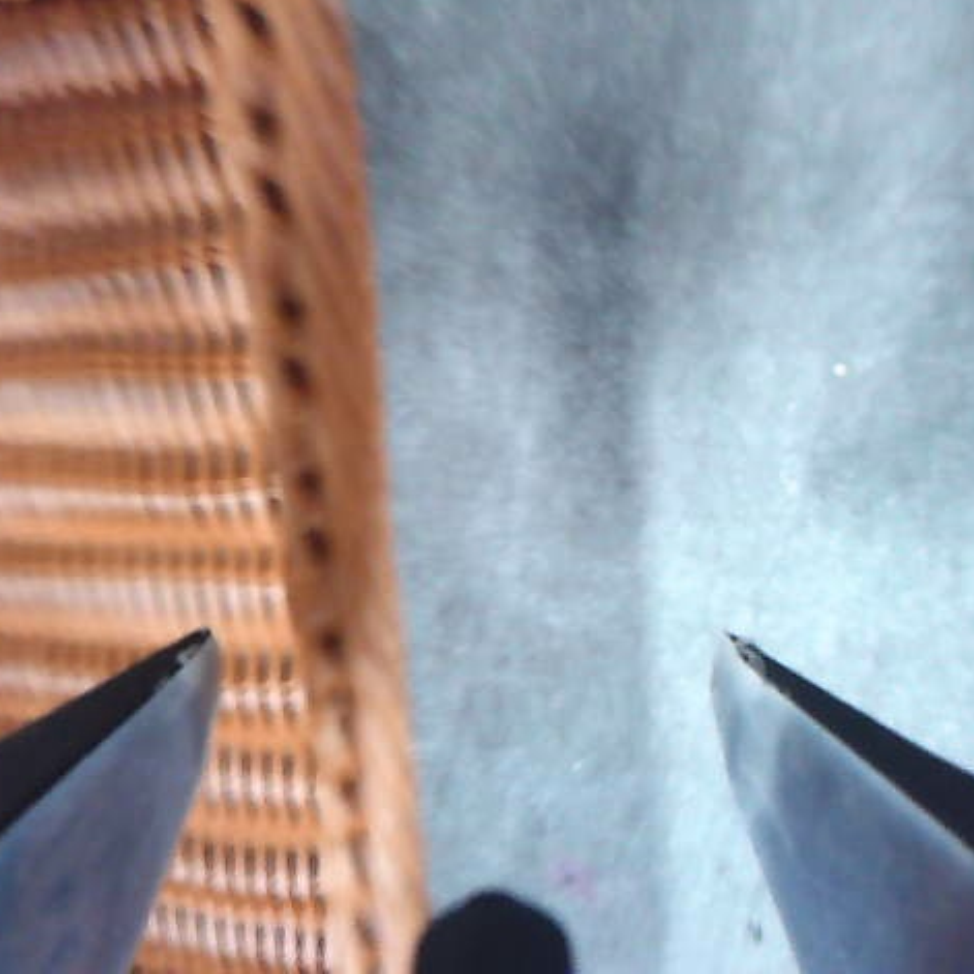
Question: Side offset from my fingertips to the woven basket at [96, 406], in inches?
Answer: Around 2.9 in left.

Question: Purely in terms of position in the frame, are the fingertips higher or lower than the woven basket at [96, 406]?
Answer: The fingertips are lower in the frame.

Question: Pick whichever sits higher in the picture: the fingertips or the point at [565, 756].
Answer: In the picture, the fingertips appear higher than the point at [565, 756].

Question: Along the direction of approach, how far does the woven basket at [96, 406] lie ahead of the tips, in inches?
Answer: It's 2.3 in.

